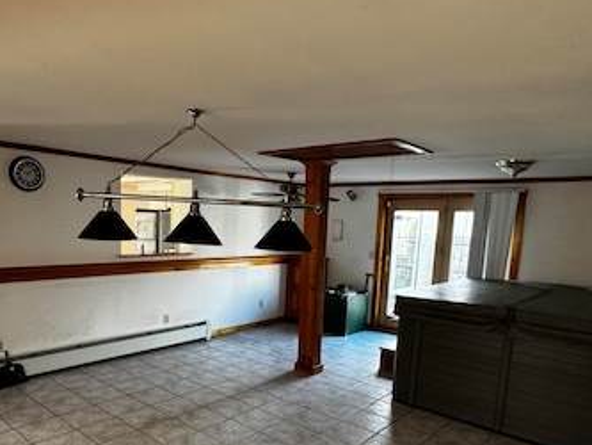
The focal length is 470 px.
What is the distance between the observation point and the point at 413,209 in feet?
23.3

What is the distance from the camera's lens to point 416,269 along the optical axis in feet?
23.1

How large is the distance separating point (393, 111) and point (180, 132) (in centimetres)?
153

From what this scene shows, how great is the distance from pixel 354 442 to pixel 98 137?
10.7ft

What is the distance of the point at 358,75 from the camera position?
2.26 meters

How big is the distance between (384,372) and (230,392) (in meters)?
1.76

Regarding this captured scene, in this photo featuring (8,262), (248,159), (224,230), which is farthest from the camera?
(224,230)

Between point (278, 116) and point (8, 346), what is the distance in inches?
136

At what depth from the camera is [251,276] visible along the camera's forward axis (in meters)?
7.04

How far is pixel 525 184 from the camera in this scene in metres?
6.08

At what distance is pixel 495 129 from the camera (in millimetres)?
3429

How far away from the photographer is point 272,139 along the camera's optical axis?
3.99 metres

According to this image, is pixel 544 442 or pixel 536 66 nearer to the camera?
pixel 536 66

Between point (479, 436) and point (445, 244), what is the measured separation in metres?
3.40

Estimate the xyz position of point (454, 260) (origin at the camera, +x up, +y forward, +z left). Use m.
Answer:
(-0.59, 6.69, -2.14)

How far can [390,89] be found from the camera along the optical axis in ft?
8.17

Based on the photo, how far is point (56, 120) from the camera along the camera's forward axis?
3316mm

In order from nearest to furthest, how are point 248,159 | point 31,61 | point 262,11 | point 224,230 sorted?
point 262,11 → point 31,61 → point 248,159 → point 224,230

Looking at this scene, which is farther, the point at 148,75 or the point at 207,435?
the point at 207,435

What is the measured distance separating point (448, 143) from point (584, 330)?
1711 mm

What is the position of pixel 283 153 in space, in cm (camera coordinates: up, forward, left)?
(62, 473, 15)

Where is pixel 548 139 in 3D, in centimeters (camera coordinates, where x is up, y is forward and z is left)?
(57, 379, -184)

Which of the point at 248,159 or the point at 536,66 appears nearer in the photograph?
the point at 536,66
